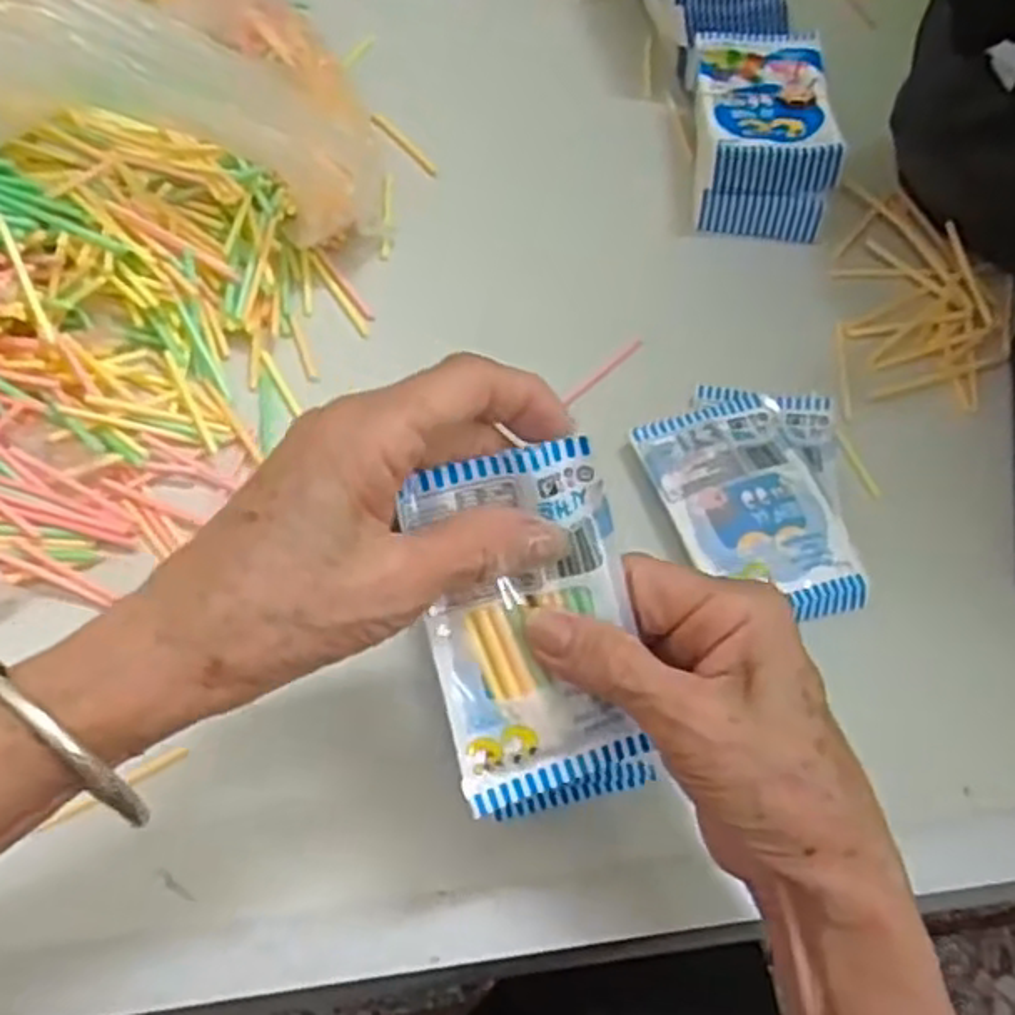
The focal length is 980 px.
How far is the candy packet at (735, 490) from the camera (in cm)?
43.2
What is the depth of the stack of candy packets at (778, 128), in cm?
54.1
